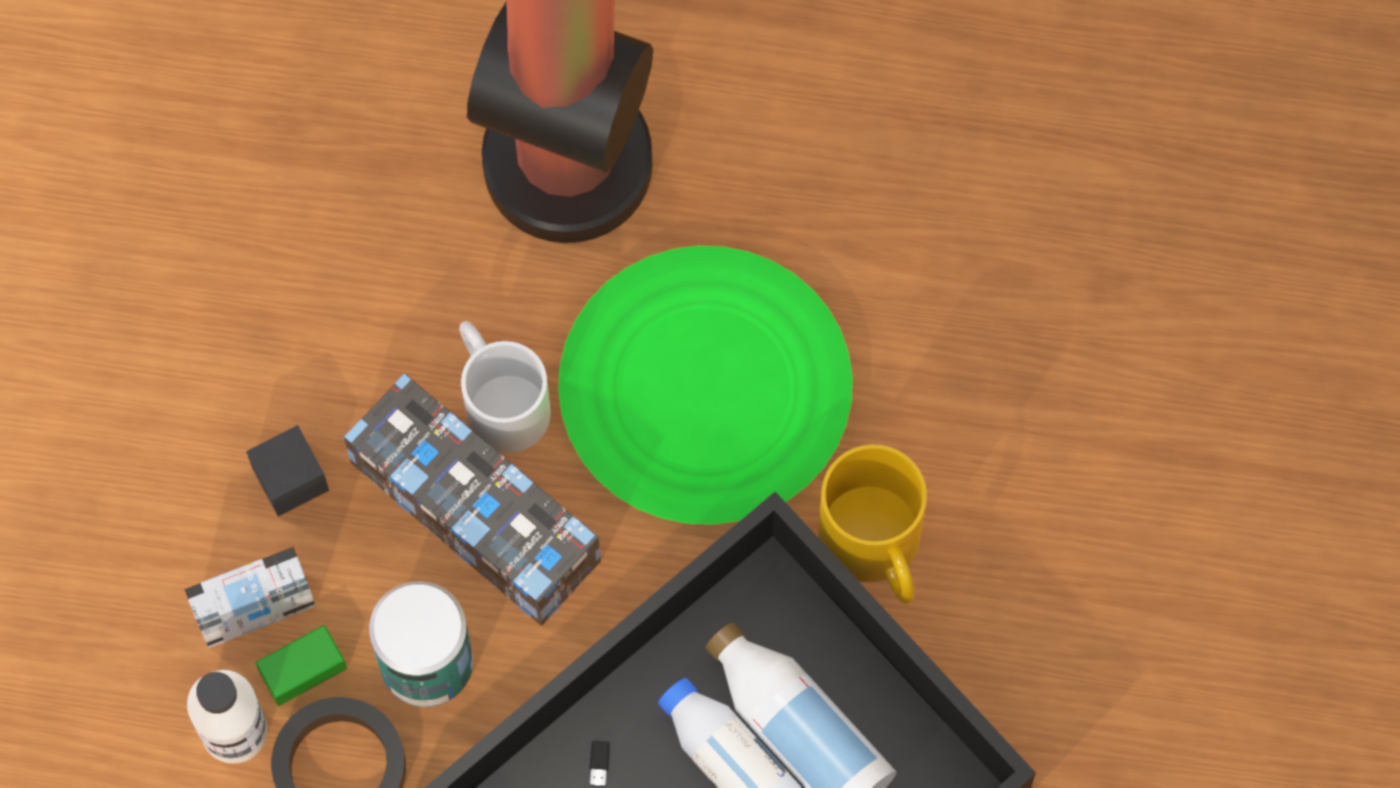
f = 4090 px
(1) Quick check: how far is the mug at column 504, row 392 from the USB stick at column 599, row 762? Use cm. Reply in plain English.
Solution: Straight line: 32 centimetres.
(2) What depth would a depth sensor at the camera report for the point at column 651, row 744? Use cm. Reply in plain English.
Solution: Estimated at 321 centimetres.
(3) Need depth of the mug at column 504, row 392 from the camera. Use cm. Reply in plain English.
Solution: Estimated at 330 centimetres.
(4) What distance separates the can at column 422, row 643 from the camera? Use cm. Reply in plain English.
Solution: About 313 centimetres.
(5) I'd like the distance from the camera to the point at column 519, row 171. Use cm. Reply in plain English.
Solution: It's about 333 centimetres away.
(6) How far from the camera would you say the USB stick at column 599, row 762 is? Use cm. Reply in plain English.
Solution: The USB stick at column 599, row 762 sits about 320 centimetres away.
(7) What's the distance from my viewpoint to the point at column 801, row 735? Use cm. Reply in plain English.
Solution: Somewhere near 315 centimetres.
